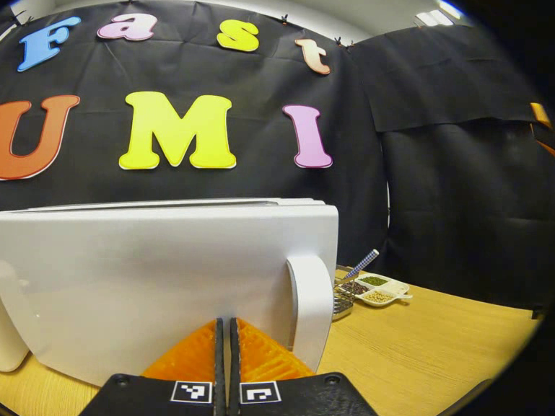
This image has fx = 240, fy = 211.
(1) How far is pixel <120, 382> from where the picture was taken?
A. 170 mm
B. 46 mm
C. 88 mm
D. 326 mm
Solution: B. 46 mm
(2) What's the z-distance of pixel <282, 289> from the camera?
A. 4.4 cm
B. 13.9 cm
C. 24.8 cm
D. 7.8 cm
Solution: B. 13.9 cm
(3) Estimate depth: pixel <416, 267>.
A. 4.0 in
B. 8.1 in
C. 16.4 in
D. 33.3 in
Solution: D. 33.3 in
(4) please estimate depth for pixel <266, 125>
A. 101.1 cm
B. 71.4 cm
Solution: B. 71.4 cm
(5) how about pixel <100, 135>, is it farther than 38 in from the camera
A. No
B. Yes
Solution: A. No
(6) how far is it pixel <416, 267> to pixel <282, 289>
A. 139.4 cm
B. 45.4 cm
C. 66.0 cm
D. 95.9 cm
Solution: D. 95.9 cm
